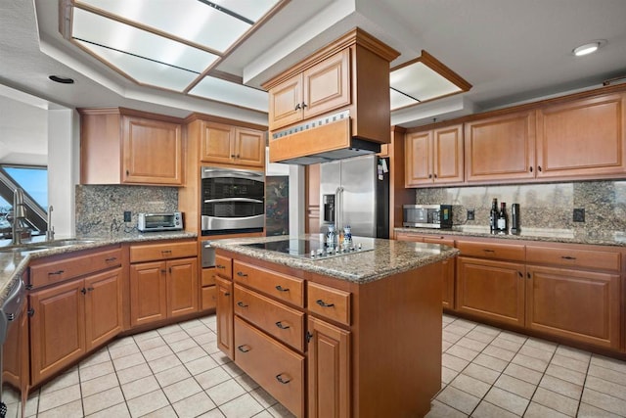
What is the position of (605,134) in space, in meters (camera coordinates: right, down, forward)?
(2.57, -0.65, 2.61)

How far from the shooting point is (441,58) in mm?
2428

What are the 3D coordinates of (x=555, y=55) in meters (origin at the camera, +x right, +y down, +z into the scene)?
(1.94, -1.23, 2.39)

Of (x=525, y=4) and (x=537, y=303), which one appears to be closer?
(x=525, y=4)

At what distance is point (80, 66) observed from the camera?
228 cm

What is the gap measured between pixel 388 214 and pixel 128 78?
10.2ft

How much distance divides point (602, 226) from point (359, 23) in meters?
3.00

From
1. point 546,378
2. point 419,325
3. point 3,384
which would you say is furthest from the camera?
point 546,378

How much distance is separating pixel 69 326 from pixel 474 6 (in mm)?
3500

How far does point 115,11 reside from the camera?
1724 mm

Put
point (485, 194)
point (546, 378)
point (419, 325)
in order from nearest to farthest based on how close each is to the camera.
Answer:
1. point (419, 325)
2. point (546, 378)
3. point (485, 194)

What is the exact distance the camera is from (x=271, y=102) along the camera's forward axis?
260 cm

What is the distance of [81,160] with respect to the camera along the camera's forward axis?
3.07 metres

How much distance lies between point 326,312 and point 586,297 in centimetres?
243

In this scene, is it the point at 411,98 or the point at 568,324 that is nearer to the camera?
the point at 568,324

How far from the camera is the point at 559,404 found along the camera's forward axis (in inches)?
72.1

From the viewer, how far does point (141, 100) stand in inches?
114

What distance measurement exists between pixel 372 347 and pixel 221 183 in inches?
105

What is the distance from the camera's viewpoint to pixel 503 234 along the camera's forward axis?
113 inches

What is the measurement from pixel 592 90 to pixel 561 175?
2.51ft

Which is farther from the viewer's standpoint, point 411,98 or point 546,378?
point 411,98

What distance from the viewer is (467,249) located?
310 cm

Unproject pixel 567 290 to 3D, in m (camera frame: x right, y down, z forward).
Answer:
(2.17, 0.69, 2.53)
